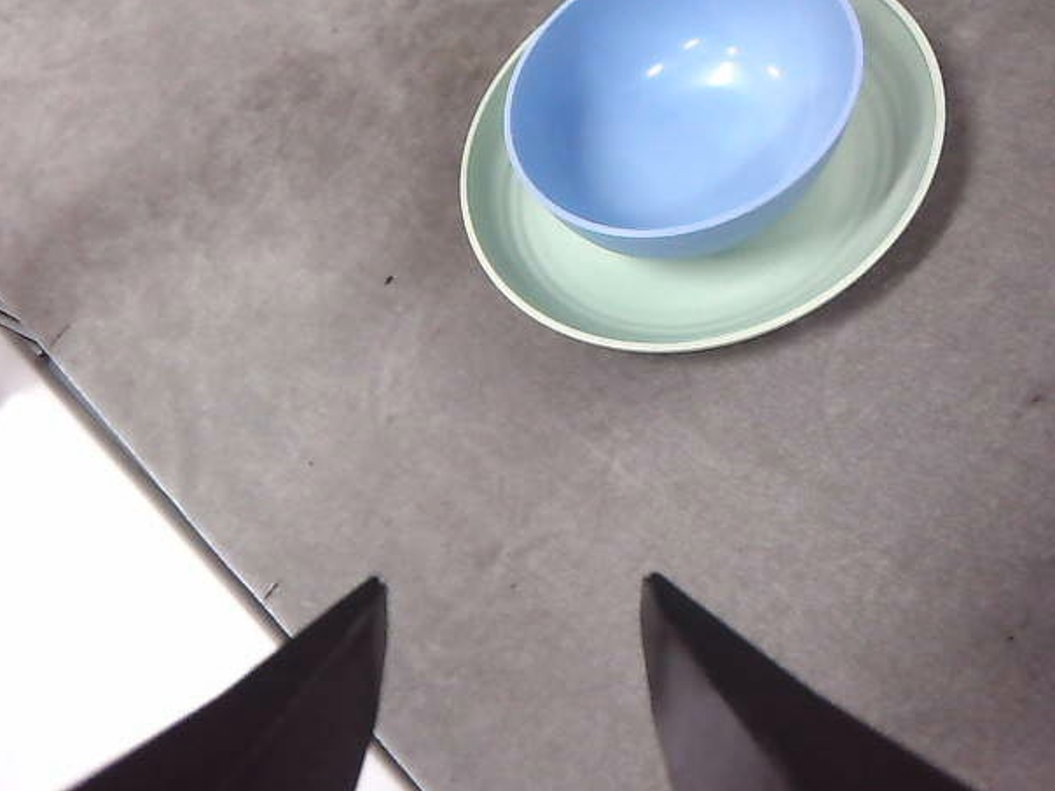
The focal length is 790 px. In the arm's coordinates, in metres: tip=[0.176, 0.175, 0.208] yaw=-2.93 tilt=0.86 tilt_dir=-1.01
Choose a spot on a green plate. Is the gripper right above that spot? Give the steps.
Green plate: at (603, 297)
Where the gripper would land: (702, 699)
Offset right in the picture ≈ -0.025 m
Offset up in the picture ≈ 0.165 m
Picture right, in the arm's axes = (cos(yaw), sin(yaw)) = (cos(-2.93), sin(-2.93)) = (-0.978, -0.210)
Picture up, in the arm's axes = (-sin(yaw), cos(yaw)) = (0.210, -0.978)
Move = offset right × picture right + offset up × picture up = -0.025 × (-0.978, -0.210) + 0.165 × (0.210, -0.978) = (0.059, -0.156) m
Goal = tip + move = (0.176, 0.175) + (0.059, -0.156) = (0.235, 0.019) m
Distance to move = √(0.059² + (-0.156)²) = 0.167 m
Lined up (within 0.02 m)? 0.167 ≥ 0.02, so no
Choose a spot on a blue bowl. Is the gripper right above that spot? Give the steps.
Blue bowl: at (673, 123)
Where the gripper would land: (702, 699)
Offset right in the picture ≈ 0.013 m, after correcting for the viewing angle (in raw pixels, the point is left of the landing spot)
Offset up in the picture ≈ 0.247 m
Picture right, in the arm's axes = (cos(yaw), sin(yaw)) = (cos(-2.93), sin(-2.93)) = (-0.978, -0.210)
Picture up, in the arm's axes = (-sin(yaw), cos(yaw)) = (0.210, -0.978)
Move = offset right × picture right + offset up × picture up = 0.013 × (-0.978, -0.210) + 0.247 × (0.210, -0.978) = (0.039, -0.244) m
Goal = tip + move = (0.176, 0.175) + (0.039, -0.244) = (0.215, -0.069) m
Distance to move = √(0.039² + (-0.244)²) = 0.247 m
Lined up (within 0.02 m)? 0.247 ≥ 0.02, so no
